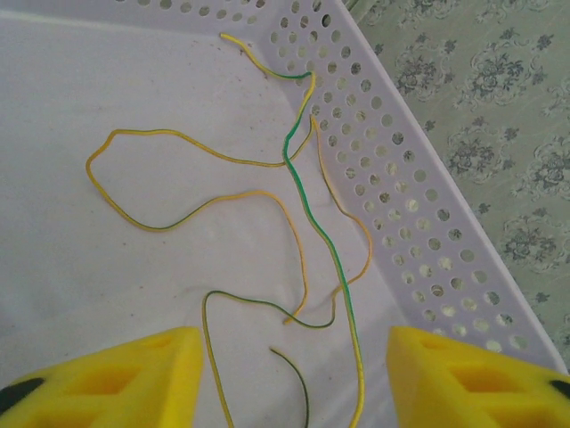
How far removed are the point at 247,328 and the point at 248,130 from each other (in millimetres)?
139

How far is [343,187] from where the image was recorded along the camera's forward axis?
0.273m

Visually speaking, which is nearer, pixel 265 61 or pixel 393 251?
pixel 393 251

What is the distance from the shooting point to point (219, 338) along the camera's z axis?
17.8 centimetres

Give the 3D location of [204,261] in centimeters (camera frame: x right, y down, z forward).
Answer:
(-4.6, 2.6, 19.1)

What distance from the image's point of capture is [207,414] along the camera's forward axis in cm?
16.0

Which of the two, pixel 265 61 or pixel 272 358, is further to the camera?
pixel 265 61

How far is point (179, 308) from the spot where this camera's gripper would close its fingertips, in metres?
0.098

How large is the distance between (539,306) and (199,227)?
39.5 cm

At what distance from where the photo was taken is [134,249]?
17.3cm

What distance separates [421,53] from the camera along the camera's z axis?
1.316 ft

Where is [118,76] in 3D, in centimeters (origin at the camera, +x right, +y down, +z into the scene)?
(-10.4, -8.4, 21.0)

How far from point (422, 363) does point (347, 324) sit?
16.5 cm

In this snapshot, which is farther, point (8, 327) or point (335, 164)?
point (335, 164)

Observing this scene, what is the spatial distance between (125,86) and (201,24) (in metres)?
0.088

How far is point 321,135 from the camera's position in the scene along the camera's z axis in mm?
277

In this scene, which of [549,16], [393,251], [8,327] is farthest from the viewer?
[549,16]

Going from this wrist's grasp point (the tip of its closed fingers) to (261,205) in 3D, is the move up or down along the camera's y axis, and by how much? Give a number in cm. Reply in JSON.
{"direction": "up", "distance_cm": 4.1}

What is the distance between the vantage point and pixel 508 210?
0.385 m

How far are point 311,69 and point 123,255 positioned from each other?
19.3cm

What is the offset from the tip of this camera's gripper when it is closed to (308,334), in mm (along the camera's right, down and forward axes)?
(10, 37, 115)

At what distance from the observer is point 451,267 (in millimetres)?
230

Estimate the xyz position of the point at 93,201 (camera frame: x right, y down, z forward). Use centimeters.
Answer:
(-9.6, -0.6, 17.1)

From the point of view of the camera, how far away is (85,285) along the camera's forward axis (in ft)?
0.505

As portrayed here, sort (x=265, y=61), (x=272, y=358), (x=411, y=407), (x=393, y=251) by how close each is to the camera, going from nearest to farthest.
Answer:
(x=411, y=407) → (x=272, y=358) → (x=393, y=251) → (x=265, y=61)

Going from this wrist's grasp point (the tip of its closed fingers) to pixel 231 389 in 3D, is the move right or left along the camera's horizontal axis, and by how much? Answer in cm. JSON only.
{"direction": "left", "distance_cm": 3.0}

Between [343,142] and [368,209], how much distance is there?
0.055 m
